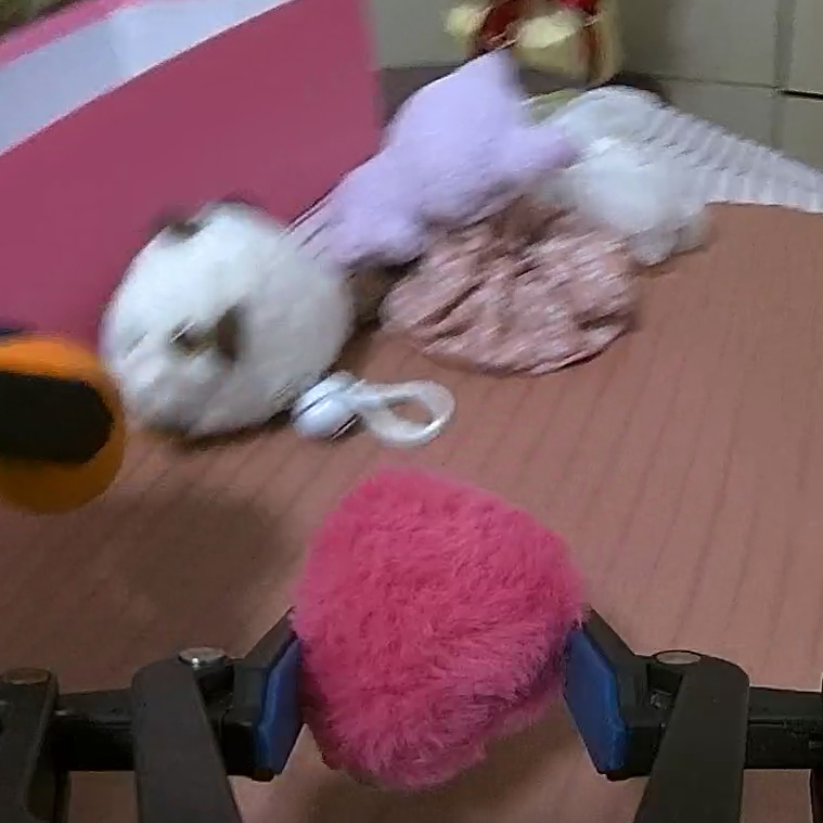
Camera depth of the purple plush relative to the fluffy pink pom-pom: farther.
In this shot, the vertical image direction of the purple plush with respect to the fluffy pink pom-pom is up.
